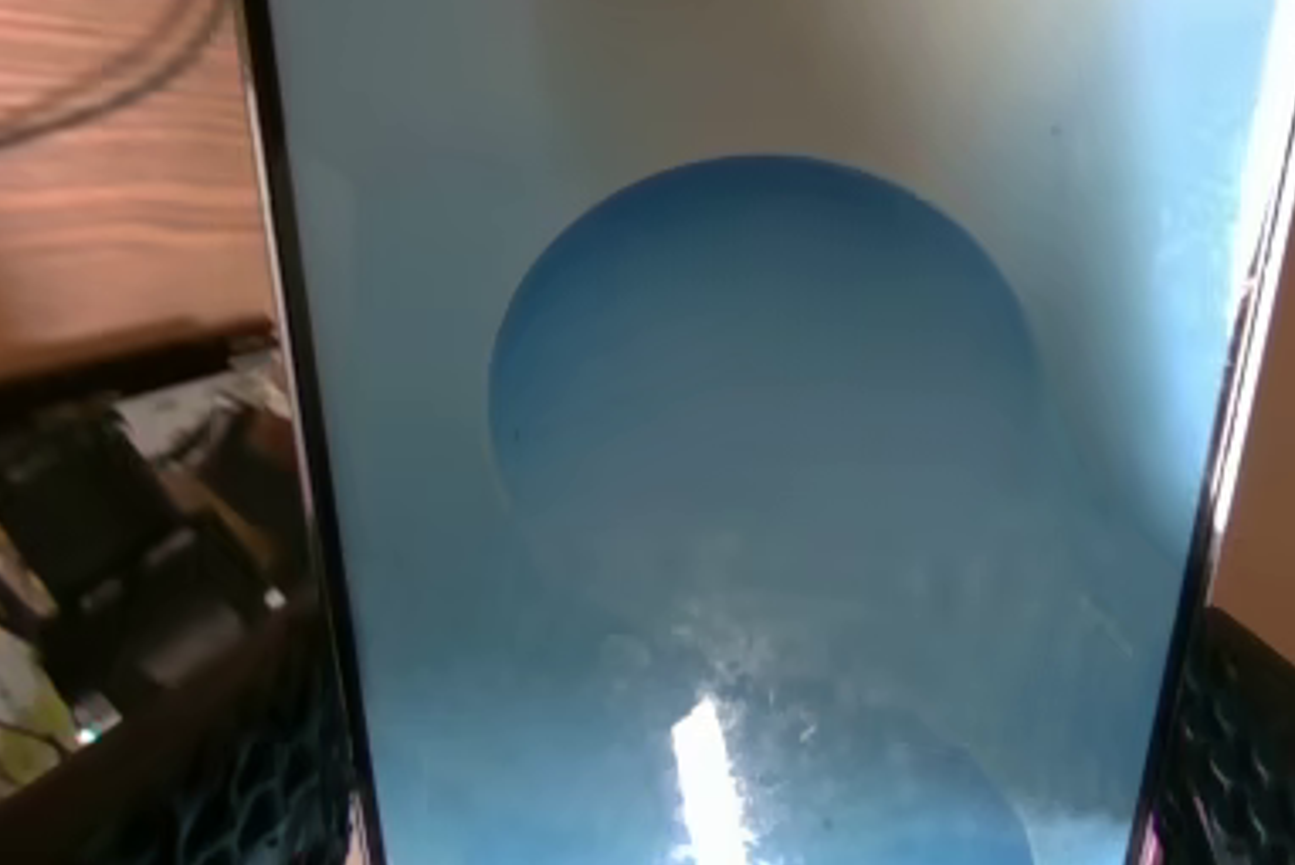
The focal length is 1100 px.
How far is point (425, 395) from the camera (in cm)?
8.3
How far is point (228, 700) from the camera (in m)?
0.074
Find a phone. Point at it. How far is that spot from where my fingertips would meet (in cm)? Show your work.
Where the fingertips would meet: at (743, 660), depth ≈ 9.5 cm
Phone: at (788, 32), depth ≈ 7.3 cm
Forward = object depth - fingertip depth = 7.3 - 9.5 = -2.2 cm
Right of the fingertips ≈ 0.3 cm
Down from the fingertips ≈ -5.0 cm
Straight-line distance = sqrt(forward^2 + right^2 + down^2) = sqrt((-2.2)^2 + 0.3^2 + (-5.0)^2) = 5.5 cm
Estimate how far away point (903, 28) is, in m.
0.073
